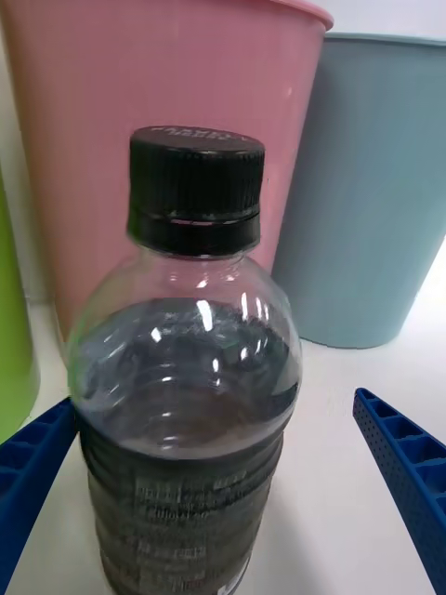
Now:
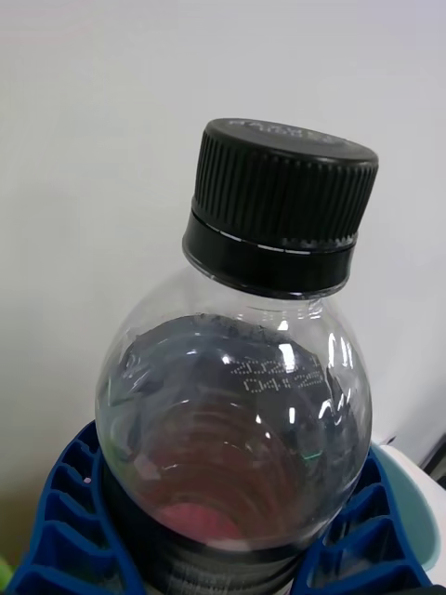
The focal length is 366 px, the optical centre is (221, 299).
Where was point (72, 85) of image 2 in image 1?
out of view
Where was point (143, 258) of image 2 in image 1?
out of view
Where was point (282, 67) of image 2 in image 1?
out of view
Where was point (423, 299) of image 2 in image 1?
out of view
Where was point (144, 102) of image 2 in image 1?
out of view
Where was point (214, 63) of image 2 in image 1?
out of view
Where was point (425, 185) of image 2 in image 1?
out of view
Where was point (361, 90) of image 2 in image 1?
out of view
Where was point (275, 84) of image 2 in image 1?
out of view
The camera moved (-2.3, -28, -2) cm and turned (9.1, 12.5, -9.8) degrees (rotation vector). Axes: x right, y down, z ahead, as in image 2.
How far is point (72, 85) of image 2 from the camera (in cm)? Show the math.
In image 1: out of view, so can't triangulate
Estimated depth ≈ 16.0 cm
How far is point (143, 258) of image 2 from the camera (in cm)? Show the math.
In image 1: out of view, so can't triangulate
Estimated depth ≈ 22.1 cm
